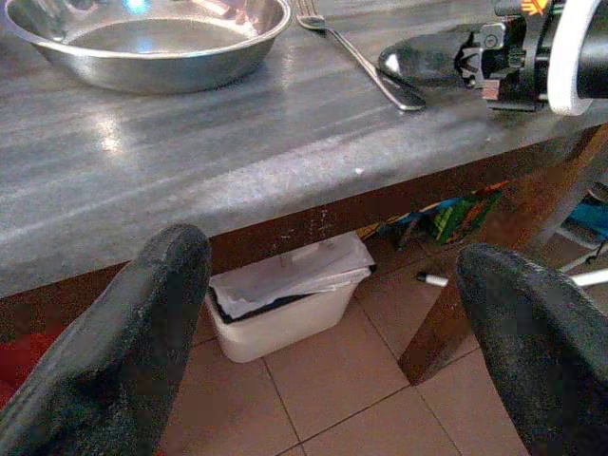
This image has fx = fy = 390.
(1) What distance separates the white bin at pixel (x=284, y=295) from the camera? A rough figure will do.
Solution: 70 cm
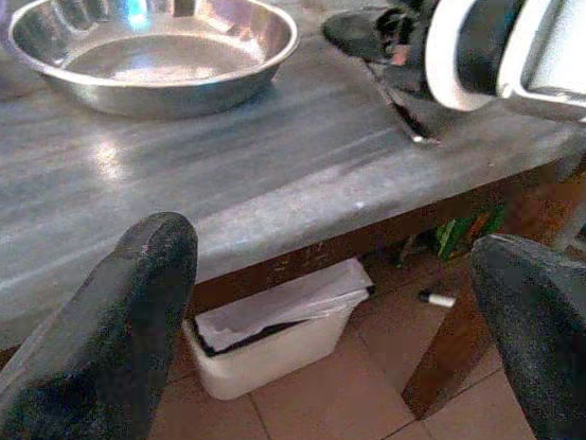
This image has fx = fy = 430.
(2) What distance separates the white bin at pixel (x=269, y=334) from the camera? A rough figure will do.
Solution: 72 cm
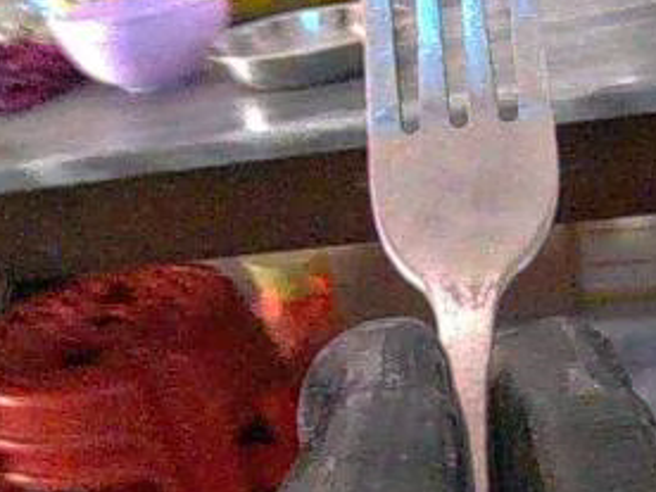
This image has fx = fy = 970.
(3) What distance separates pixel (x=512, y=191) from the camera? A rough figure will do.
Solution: 11 cm
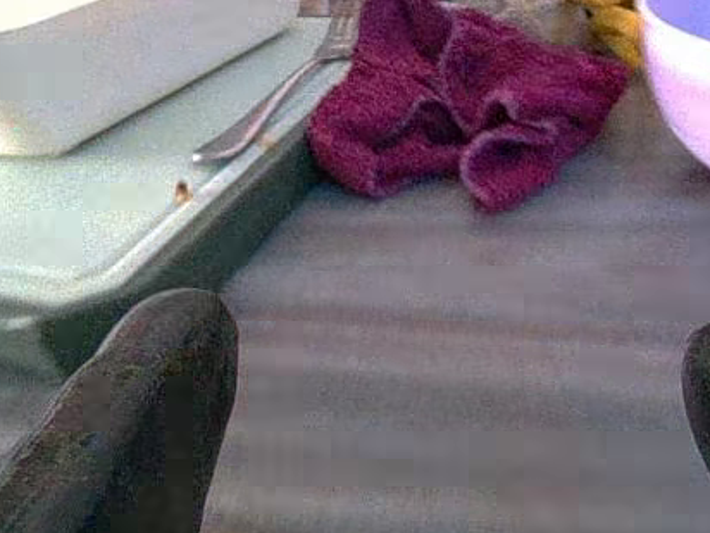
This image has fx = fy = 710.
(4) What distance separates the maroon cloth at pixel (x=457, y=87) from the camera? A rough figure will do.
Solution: 29 cm
